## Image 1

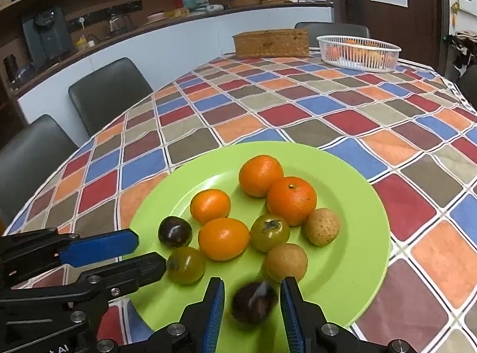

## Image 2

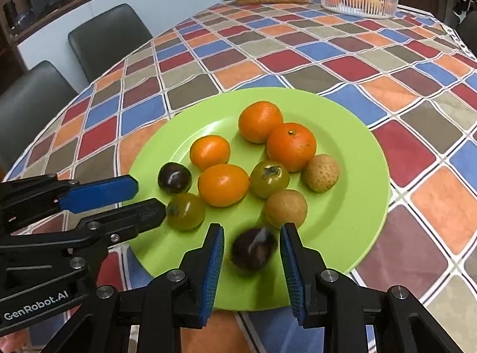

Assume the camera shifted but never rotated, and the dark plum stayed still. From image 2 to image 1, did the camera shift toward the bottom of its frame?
No.
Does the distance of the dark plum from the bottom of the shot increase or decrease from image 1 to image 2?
Increase.
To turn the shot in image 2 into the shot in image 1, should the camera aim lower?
No.
